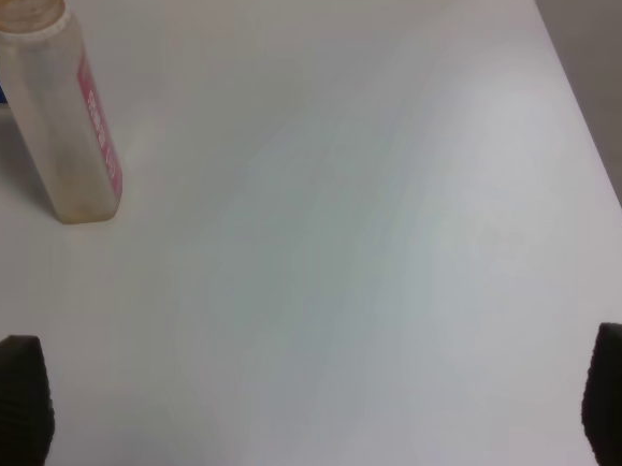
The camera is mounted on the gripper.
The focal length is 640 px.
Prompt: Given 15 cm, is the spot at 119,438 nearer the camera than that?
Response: no

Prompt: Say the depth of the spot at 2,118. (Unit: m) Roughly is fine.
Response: roughly 0.46 m

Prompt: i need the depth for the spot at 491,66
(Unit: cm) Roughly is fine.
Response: roughly 53 cm

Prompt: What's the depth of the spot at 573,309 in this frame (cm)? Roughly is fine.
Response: roughly 39 cm

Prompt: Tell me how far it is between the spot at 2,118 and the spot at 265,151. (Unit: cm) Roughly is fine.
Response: roughly 19 cm

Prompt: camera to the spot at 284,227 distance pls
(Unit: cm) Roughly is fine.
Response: roughly 42 cm

